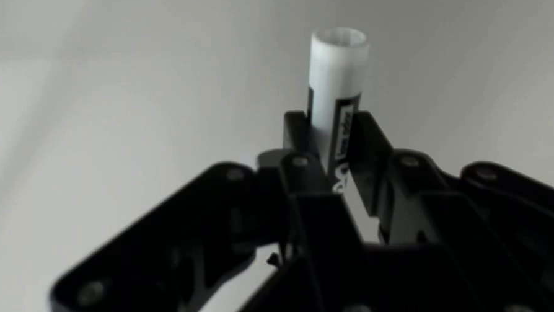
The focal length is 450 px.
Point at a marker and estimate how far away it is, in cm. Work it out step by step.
Pixel: (341, 46)
Endpoints: (308, 107), (355, 111)
Size in pixels = √((355 − 308)² + (111 − 107)²) = 47 px
Physical size ≈ 1.6 cm
Distance from the camera = focal length × physical size ÷ size in pixels = 450 × 1.6 ÷ 47 = 15.3 cm
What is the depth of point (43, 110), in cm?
25.2
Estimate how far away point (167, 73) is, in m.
0.269
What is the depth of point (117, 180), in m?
0.232
